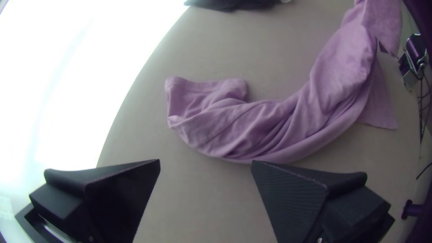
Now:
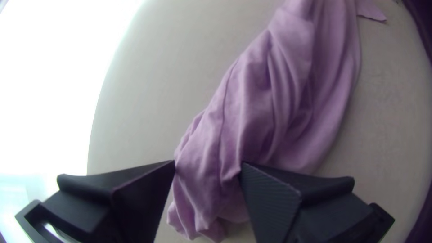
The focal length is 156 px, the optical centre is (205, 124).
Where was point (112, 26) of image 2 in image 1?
[126, 48]
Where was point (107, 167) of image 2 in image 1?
hidden
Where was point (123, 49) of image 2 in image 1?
[142, 95]
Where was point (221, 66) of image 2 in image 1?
hidden
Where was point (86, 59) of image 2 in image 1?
[92, 83]
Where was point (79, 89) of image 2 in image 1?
[80, 116]
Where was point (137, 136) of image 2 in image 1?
[165, 210]
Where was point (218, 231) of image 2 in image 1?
out of view
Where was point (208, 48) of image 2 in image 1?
hidden
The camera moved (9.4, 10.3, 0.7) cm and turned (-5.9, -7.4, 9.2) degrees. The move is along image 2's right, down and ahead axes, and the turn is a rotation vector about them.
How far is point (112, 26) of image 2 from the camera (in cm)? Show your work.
Match in image 1: (126, 48)
Lens distortion: too large to triangulate
Depth ≈ 36.8 cm
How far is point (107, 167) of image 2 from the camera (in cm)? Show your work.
Match in image 1: hidden, so can't triangulate
Depth ≈ 26.9 cm
